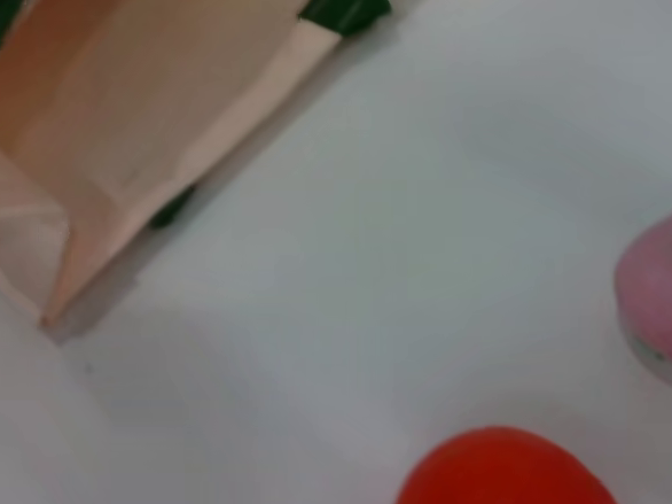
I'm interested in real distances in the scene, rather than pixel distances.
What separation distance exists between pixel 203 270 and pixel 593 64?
22.8cm

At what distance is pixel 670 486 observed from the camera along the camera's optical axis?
0.856ft

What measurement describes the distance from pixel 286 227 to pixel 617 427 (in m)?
0.171

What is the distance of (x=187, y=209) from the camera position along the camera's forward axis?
1.166 ft

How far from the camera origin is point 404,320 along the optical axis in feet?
1.011

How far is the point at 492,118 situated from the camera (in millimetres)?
356

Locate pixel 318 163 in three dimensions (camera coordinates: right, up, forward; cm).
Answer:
(-0.9, 4.6, 35.8)

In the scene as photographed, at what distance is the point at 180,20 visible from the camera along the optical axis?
0.417 metres

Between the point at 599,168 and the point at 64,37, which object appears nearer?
the point at 599,168

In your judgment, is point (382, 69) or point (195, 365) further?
point (382, 69)

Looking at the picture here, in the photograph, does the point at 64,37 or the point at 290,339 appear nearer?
the point at 290,339

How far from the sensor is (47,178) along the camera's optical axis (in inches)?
14.82

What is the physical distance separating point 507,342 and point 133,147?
221mm

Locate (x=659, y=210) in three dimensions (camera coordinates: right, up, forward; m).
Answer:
(0.148, 0.019, 0.317)

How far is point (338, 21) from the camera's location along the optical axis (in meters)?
0.386

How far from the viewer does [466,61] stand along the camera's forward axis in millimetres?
378

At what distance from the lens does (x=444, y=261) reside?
320 millimetres

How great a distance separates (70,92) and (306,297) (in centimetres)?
19.7

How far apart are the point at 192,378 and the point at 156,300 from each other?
0.149ft

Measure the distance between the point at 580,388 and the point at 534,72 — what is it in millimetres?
172

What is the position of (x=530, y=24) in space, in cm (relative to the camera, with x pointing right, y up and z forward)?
(10.8, 12.6, 38.5)
